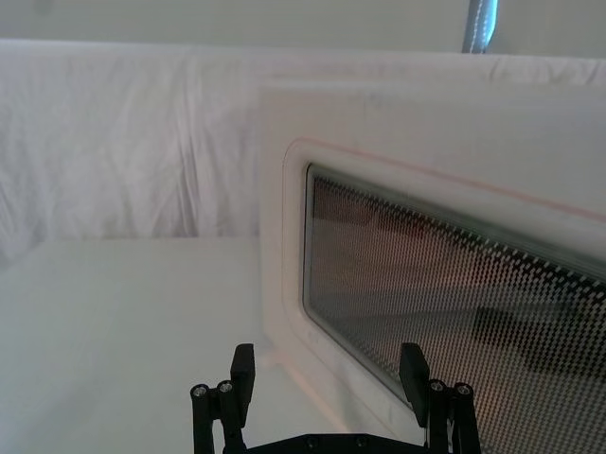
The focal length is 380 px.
Is point column 115, row 318 less than 19 centimeters out from the lens? Return a boolean.
false

Is point column 152, row 270 less than 110 centimeters out from the lens? Return a boolean.
true

Is point column 179, row 357 less than 30 centimeters out from the lens? Return a boolean.
false

Is point column 569, row 257 less than 20 centimeters out from the lens? Return a boolean.
true

Is point column 554, row 305 less than 9 centimeters out from the lens? Return a boolean.
false

Is point column 404, row 180 less than 10 centimeters out from the lens? Return a boolean.
false

What distance separates point column 311, row 69 from the camera?
61.9 centimeters

Between point column 152, row 270 and point column 404, row 180, how far is it?
44.3 centimeters

